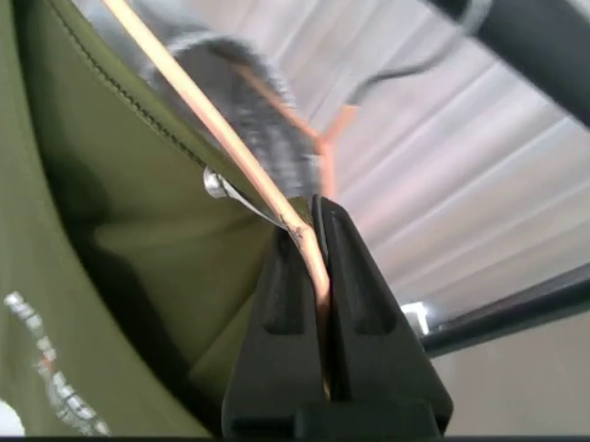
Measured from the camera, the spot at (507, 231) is 1.21 metres away.
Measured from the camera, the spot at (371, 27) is 0.71 metres away.
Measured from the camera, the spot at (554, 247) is 1.27 metres away.
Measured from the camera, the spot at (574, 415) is 1.13 metres away.
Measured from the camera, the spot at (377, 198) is 1.12 metres away.
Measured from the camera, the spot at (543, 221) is 1.16 metres away.
